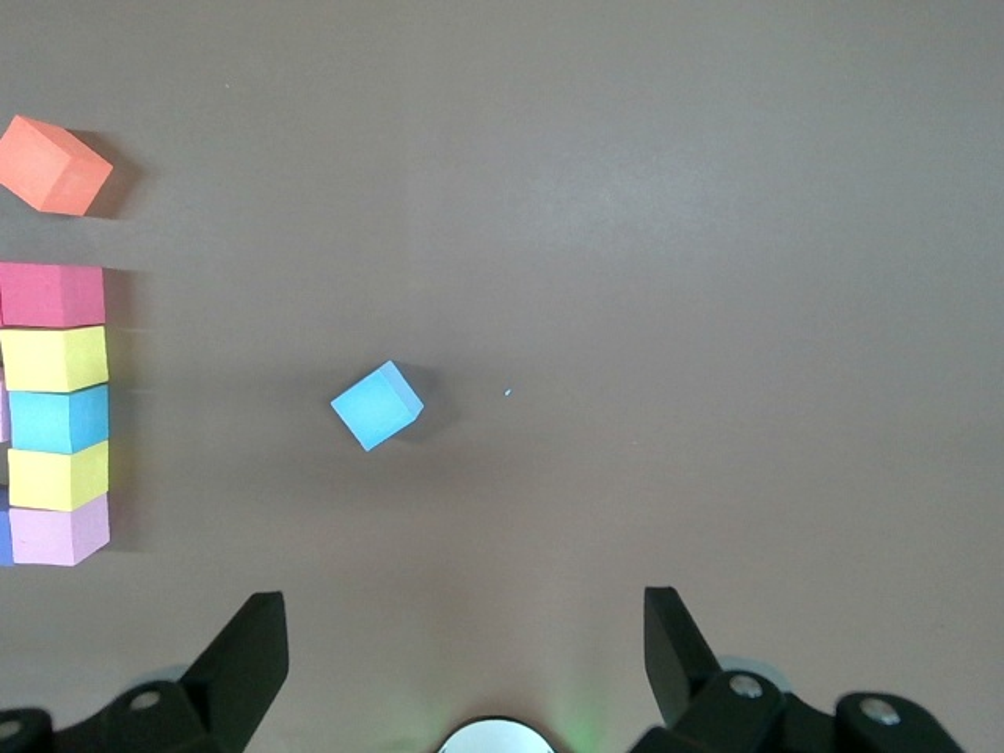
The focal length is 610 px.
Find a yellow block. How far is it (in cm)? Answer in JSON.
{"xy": [47, 479], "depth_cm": 60.3}
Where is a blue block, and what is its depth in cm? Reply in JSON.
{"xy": [381, 403], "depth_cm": 58.5}
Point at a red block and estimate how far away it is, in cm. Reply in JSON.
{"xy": [54, 297], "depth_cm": 57.4}
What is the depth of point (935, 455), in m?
0.644
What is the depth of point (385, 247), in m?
0.617
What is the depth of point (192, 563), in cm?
68.3
